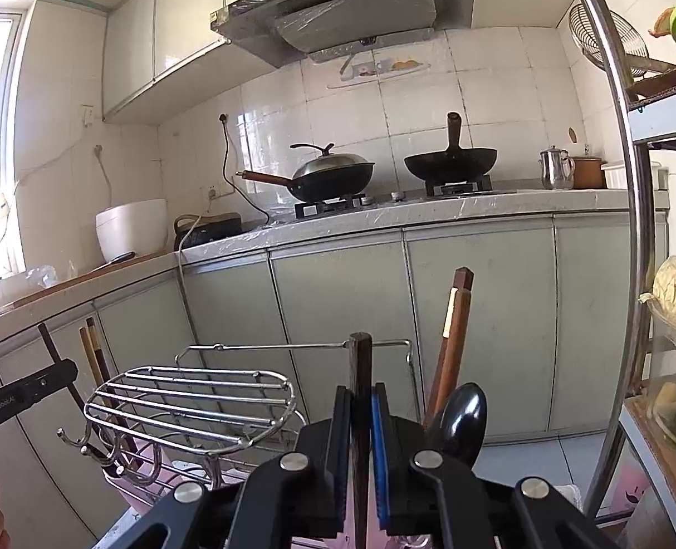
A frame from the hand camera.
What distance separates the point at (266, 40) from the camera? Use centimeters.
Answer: 115.4
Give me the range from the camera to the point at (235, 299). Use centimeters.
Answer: 104.8
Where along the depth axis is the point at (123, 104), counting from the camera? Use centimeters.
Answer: 122.3
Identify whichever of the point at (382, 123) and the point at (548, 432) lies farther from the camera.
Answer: point at (382, 123)
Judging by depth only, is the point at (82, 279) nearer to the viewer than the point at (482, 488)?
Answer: no
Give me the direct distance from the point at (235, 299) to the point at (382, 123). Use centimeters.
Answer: 90.0
